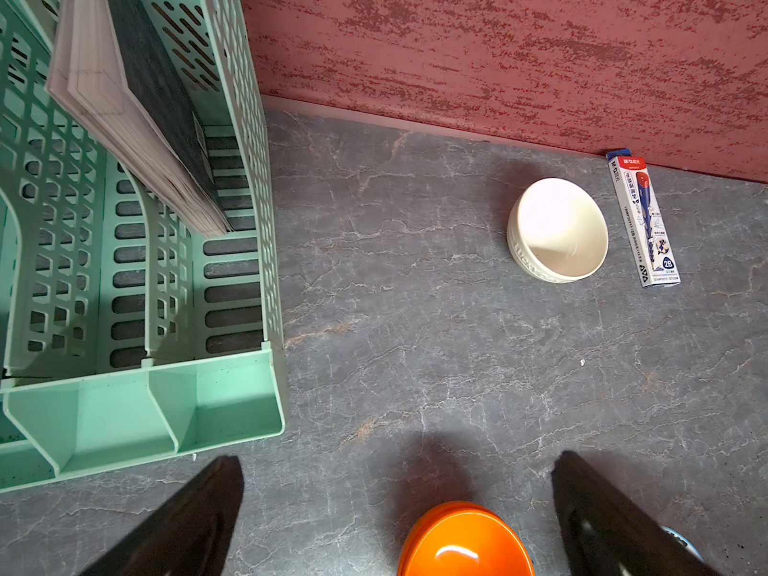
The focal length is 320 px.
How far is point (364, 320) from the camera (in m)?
0.357
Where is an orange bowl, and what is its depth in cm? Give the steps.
Position in the image: (461, 541)
Edges: (406, 538), (518, 538)
Apparent size = 518 - 406 = 112 px
True size: about 9.3 cm
Depth = focal length * true size / apparent size = 320 * 9.3 / 112 = 26.6 cm
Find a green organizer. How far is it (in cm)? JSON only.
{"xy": [112, 330], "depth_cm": 30.3}
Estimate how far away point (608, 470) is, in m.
0.368
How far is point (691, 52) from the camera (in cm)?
35.7
